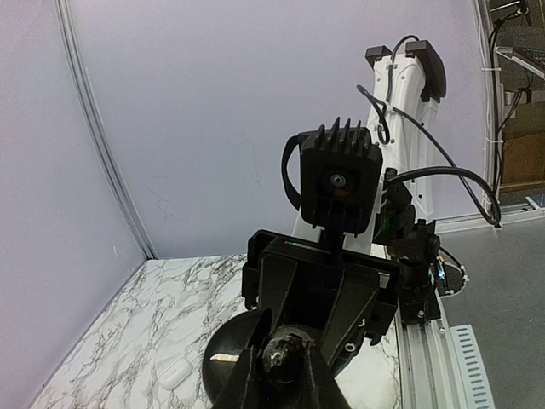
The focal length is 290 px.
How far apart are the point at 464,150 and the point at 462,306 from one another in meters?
0.35

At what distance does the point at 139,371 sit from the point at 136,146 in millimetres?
585

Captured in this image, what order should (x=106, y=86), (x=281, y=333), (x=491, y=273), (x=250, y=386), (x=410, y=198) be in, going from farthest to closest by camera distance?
(x=106, y=86) → (x=491, y=273) → (x=410, y=198) → (x=281, y=333) → (x=250, y=386)

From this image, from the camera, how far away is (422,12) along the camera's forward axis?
0.45 meters

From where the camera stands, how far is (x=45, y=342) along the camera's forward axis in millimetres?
481

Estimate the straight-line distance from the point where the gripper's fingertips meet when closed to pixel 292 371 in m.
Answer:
0.02

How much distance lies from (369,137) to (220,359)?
0.11m

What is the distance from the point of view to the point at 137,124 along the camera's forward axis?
705 millimetres

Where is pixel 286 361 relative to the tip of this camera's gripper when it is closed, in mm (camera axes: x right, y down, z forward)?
(2, -6, -11)

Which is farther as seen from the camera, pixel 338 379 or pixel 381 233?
pixel 338 379

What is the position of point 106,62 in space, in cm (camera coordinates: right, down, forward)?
(-48.1, -41.3, 63.3)

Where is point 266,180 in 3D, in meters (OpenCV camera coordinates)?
(-0.026, -0.074, 0.703)

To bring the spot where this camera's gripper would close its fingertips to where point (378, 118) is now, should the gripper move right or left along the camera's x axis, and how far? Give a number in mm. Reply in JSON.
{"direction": "right", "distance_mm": 118}

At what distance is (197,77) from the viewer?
0.62m

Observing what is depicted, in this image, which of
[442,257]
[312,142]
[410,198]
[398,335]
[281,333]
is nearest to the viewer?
[281,333]

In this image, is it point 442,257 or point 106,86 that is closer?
point 442,257

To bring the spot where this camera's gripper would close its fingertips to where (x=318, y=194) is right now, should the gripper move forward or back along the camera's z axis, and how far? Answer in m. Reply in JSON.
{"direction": "forward", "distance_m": 0.040}

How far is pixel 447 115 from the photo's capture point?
532 millimetres

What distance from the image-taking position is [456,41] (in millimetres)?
454

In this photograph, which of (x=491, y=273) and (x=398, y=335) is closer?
(x=398, y=335)

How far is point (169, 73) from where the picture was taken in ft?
2.04

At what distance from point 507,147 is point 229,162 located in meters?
2.44

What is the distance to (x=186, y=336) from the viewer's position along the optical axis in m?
0.52

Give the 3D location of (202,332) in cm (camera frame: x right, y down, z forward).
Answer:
(-14.9, 24.0, 51.9)

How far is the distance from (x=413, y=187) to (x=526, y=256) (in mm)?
345

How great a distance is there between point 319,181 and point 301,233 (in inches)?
2.48

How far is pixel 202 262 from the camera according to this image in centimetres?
75.9
